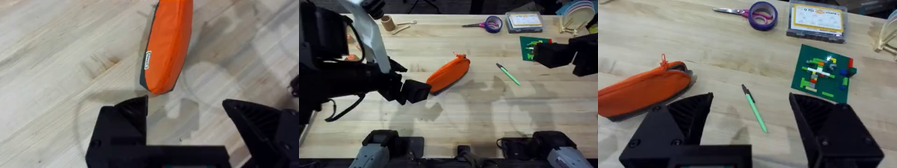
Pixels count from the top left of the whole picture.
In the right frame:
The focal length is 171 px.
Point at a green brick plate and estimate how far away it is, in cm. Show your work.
Position in the image: (824, 76)
Edges: (796, 66), (849, 81)
Apparent size = sqrt((849 - 796)^2 + (81 - 66)^2) = 55 px
Physical size: about 15.3 cm
Distance from the camera = focal length * physical size / apparent size = 171 * 15.3 / 55 = 47.6 cm
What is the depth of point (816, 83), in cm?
49.9
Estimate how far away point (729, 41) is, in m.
0.552
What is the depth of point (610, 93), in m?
0.383
